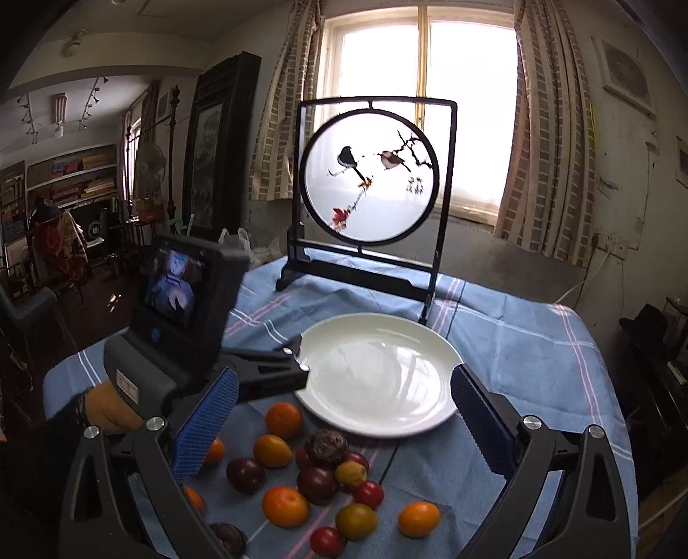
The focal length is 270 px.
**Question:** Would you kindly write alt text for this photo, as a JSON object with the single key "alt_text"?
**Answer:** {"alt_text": "Gripper jaws over a table with an empty white plate, scattered small round fruits or vegetables, and a round framed screen decorated with birds in front of a bright window."}

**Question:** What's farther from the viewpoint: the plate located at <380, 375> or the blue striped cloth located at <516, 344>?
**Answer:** the blue striped cloth

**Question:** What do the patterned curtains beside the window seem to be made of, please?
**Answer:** They seem to be made of woven fabric.

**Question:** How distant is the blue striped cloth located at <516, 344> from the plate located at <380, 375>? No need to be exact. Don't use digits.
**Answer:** thirty-one centimetres

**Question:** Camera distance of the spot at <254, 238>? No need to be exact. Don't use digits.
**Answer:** one hundred sixty-five centimetres

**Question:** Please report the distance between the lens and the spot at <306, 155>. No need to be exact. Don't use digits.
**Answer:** fifty-two centimetres

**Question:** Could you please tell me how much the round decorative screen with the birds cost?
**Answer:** The photo can't show its price.

